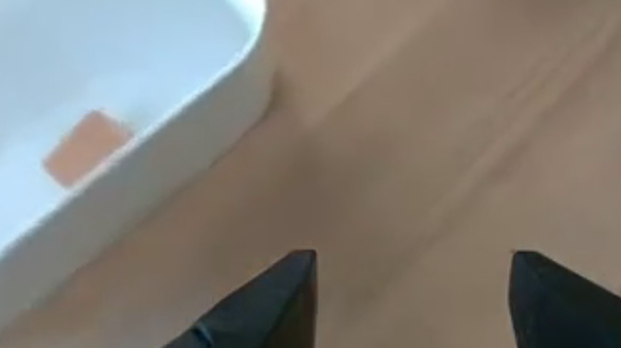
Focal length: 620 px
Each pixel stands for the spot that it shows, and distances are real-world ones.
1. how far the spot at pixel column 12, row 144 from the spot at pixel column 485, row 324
209mm
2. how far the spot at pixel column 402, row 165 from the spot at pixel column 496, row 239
49mm
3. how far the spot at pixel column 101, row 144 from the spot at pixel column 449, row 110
137mm
